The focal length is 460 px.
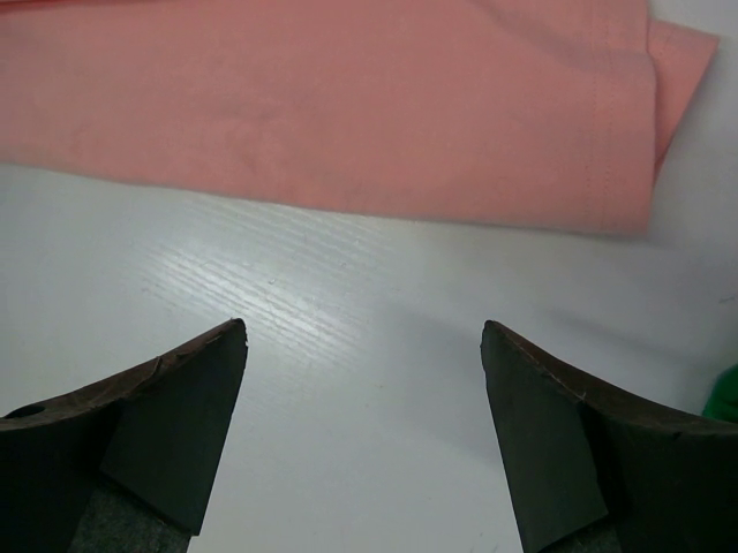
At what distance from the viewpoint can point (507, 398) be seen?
117 mm

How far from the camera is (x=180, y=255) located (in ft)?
0.909

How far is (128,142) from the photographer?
27.0 centimetres

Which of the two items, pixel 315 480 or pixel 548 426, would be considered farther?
pixel 315 480

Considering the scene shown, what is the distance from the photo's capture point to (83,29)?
26.9 cm

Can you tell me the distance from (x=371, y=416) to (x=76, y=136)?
9.81 inches

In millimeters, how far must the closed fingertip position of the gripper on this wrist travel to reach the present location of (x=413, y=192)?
104

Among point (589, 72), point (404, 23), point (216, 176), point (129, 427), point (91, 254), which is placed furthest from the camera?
point (91, 254)

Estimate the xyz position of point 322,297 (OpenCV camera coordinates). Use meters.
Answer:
(-0.032, 0.013, 0.260)

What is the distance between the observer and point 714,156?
0.680 ft

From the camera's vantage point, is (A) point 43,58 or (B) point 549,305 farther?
(A) point 43,58

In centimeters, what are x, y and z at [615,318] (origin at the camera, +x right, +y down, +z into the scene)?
(11.9, 2.2, 22.6)

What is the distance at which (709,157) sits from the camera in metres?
0.208

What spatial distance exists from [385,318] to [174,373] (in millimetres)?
162

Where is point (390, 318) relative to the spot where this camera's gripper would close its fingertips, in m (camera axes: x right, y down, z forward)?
(0.012, 0.006, 0.103)

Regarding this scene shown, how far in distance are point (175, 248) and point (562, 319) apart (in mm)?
227

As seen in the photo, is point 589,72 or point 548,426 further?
point 589,72

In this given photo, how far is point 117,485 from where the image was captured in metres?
0.077

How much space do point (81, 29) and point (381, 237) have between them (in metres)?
0.222

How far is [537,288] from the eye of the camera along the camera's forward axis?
23.2 centimetres

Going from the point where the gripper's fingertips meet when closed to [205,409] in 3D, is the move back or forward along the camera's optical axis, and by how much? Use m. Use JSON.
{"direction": "back", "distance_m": 0.035}

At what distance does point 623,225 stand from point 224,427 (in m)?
0.176

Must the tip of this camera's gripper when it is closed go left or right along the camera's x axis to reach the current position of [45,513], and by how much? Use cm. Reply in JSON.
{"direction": "left", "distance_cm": 4.1}

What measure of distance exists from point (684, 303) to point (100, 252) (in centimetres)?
33.7

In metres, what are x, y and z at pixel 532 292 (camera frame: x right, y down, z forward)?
(0.079, 0.009, 0.233)

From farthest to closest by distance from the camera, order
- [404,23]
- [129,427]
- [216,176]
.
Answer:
[216,176], [404,23], [129,427]

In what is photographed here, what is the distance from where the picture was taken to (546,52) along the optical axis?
0.705 ft
